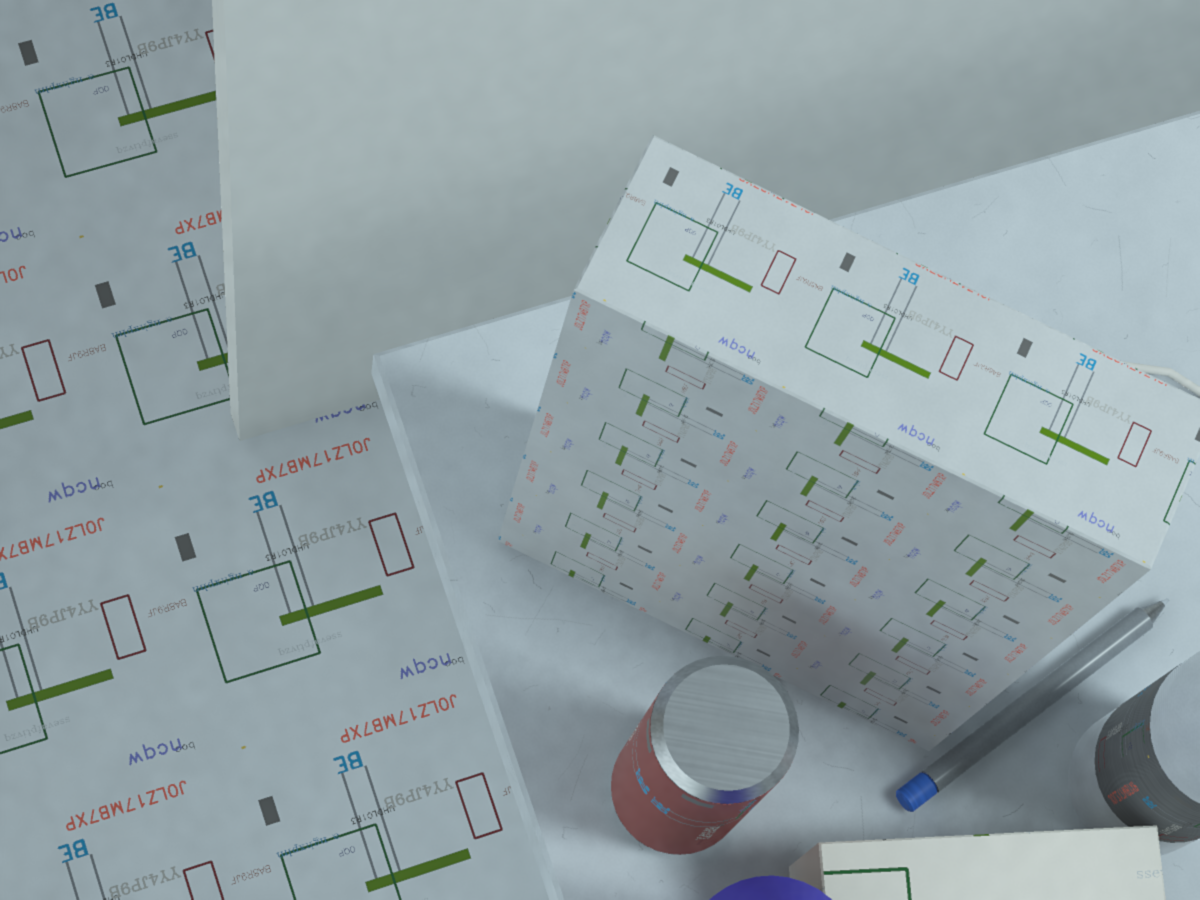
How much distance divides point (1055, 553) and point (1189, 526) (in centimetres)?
32.7

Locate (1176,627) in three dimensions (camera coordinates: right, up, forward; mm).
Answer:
(236, -73, 1202)

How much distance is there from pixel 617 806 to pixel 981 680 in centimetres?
16.6

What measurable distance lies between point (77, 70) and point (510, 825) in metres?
0.580

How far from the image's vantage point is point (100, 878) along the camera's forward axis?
1.813 m

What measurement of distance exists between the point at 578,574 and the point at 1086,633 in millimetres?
210

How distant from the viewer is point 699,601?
3.702 ft

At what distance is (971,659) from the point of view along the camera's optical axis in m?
1.040

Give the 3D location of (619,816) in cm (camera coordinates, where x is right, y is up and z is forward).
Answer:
(0.8, -14.3, 114.8)

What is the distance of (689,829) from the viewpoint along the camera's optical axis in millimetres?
1088

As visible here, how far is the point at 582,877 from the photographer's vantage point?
3.764 feet

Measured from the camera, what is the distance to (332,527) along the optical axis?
1.890m

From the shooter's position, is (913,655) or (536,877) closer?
(913,655)

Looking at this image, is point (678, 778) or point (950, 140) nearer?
point (678, 778)

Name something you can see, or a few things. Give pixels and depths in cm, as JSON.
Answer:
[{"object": "box", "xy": [837, 454], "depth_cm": 91.1}]

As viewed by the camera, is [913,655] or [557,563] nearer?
[913,655]

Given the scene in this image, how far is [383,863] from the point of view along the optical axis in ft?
6.019

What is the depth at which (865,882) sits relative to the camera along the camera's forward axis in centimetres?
109.1
